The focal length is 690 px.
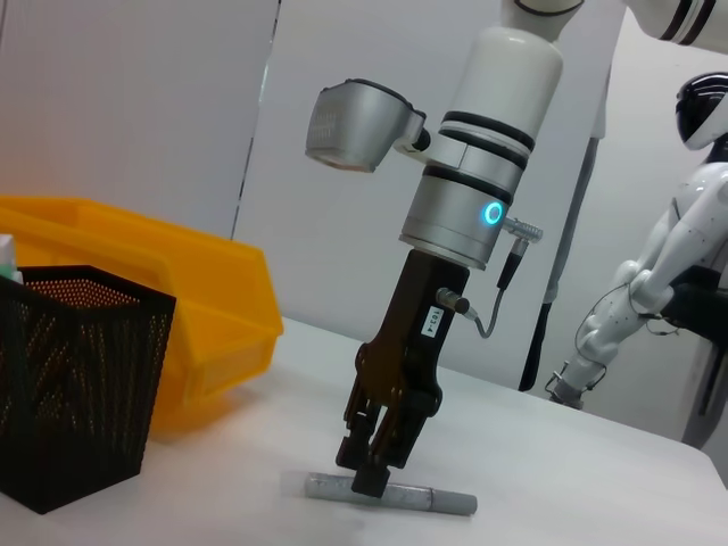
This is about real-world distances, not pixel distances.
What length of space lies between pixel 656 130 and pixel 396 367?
218.9cm

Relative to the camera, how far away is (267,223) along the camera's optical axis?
0.888 metres

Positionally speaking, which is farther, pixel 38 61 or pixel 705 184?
pixel 705 184

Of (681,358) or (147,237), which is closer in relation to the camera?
(147,237)

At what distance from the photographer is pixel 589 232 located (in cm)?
238.9

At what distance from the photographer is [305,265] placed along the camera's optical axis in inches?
34.73

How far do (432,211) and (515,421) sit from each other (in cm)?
34.7

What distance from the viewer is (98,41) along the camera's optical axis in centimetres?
63.0

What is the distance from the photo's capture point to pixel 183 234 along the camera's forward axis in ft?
1.908

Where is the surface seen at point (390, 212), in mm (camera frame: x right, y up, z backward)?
(42, 78, -851)

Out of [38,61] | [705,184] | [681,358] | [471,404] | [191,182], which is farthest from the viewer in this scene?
[681,358]

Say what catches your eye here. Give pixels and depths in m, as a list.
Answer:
- art knife (393, 495): 0.441 m

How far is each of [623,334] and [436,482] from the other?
4.824ft

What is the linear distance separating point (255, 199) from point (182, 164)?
0.137 metres

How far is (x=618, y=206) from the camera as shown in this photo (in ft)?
7.727

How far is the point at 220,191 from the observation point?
862mm

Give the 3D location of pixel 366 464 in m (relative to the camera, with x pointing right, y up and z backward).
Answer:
(0.006, -0.113, -0.414)

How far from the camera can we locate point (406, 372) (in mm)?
404
